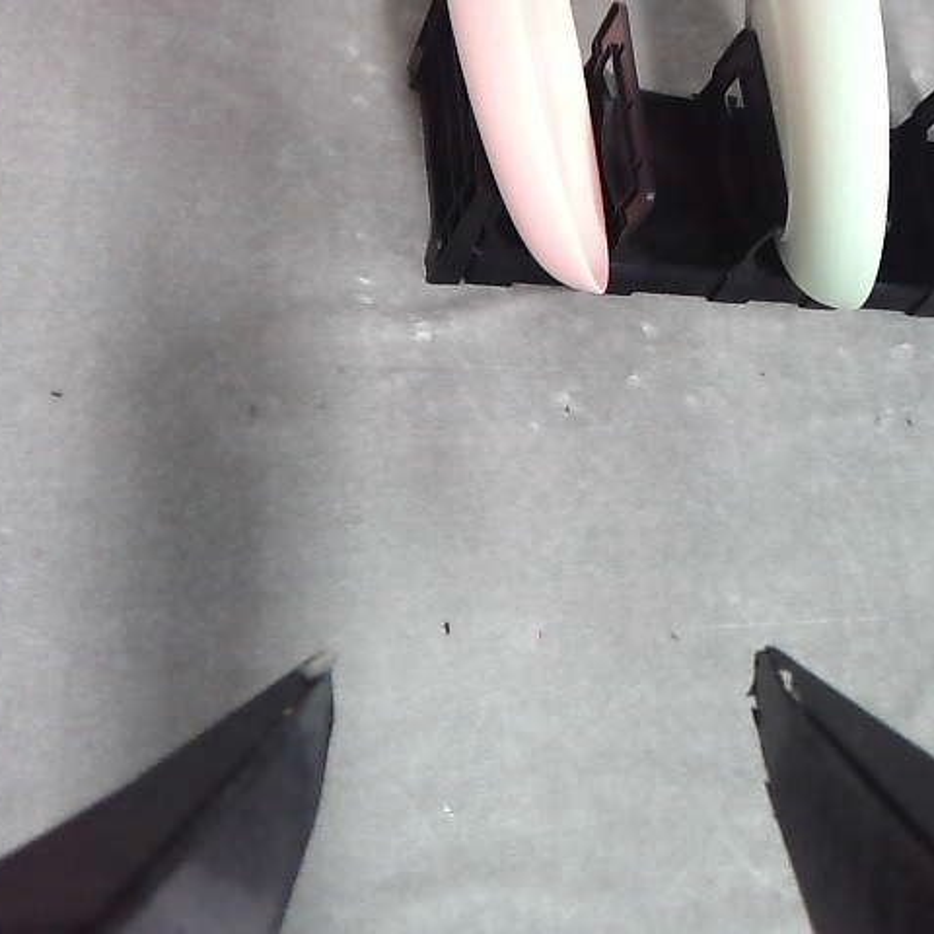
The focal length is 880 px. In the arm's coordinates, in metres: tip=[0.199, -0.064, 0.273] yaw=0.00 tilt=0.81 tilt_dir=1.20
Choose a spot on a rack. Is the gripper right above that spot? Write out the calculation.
Rack: at (685, 197)
Going straight down, the gripper lands at: (321, 774)
Gap right in the image ~ 0.163 m
Gap up in the image ~ 0.296 m
Image right, in the arm's axes = (cos(yaw), sin(yaw)) = (cos(0.00), sin(0.00)) = (1.000, 0.000)
Image up, in the arm's axes = (-sin(yaw), cos(yaw)) = (0.000, 1.000)
Move = gap right * image right + gap up * image up = 0.163 * (1.000, 0.000) + 0.296 * (0.000, 1.000) = (0.163, 0.296) m
Target = tip + move = (0.199, -0.064) + (0.163, 0.296) = (0.362, 0.232) m
Distance to move = sqrt(0.163**2 + 0.296**2) = 0.338 m
Lined up (within 0.02 m)? 0.338 >= 0.02, so no
